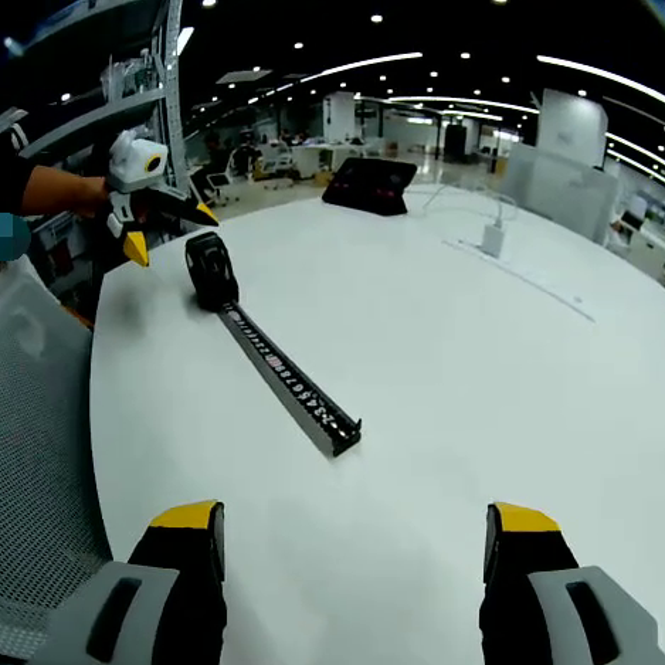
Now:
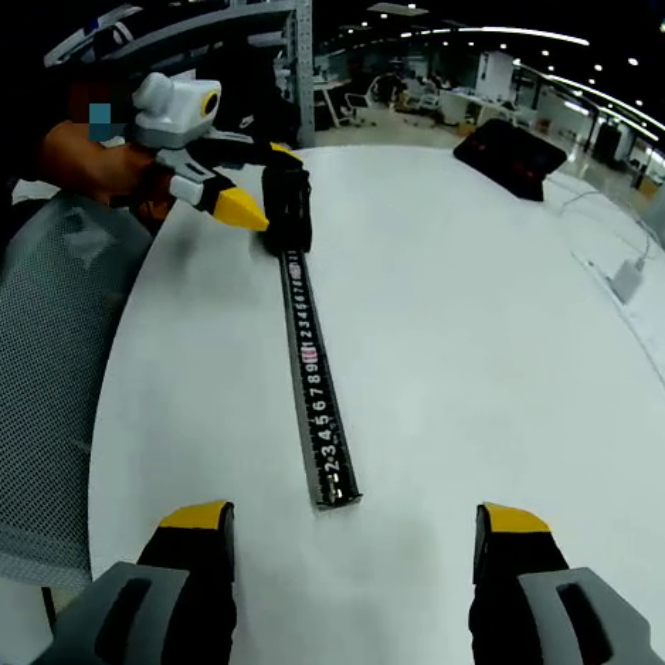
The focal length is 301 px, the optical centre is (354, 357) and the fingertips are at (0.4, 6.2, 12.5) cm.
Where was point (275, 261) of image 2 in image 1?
[215, 316]
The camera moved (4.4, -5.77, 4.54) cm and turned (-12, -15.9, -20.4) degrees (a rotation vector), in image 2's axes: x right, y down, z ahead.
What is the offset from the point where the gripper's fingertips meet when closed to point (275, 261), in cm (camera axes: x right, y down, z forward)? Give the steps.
In image 1: (215, 316)
Lens distortion: too large to triangulate
Depth ≈ 28.2 cm
Right of the camera ≈ -7.8 cm
Down from the camera ≈ -9.6 cm
Offset = (right, down, depth) - fingertips = (-7.8, -9.6, 28.2) - (0.4, 6.2, 12.5) = (-8.2, -15.8, 15.7) cm
If I closed now, would that point be between the fingertips? no
